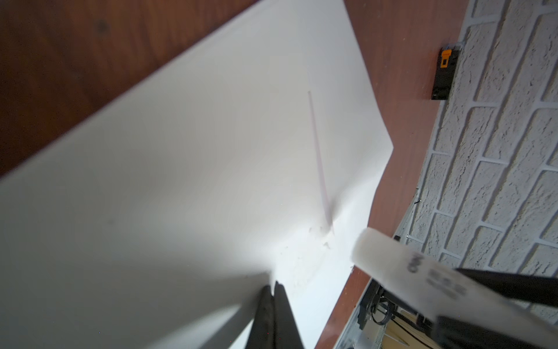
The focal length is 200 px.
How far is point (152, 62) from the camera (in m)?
0.042
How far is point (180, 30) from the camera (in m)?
0.045
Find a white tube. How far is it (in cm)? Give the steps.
Location: (440, 292)
Endpoints: (445, 316), (466, 277)
Size in the image = sqrt((466 - 445)^2 + (316 - 277)^2) = 44 px
True size: about 1.9 cm
Depth = focal length * true size / size in the image = 200 * 1.9 / 44 = 8.6 cm
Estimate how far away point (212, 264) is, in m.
0.066
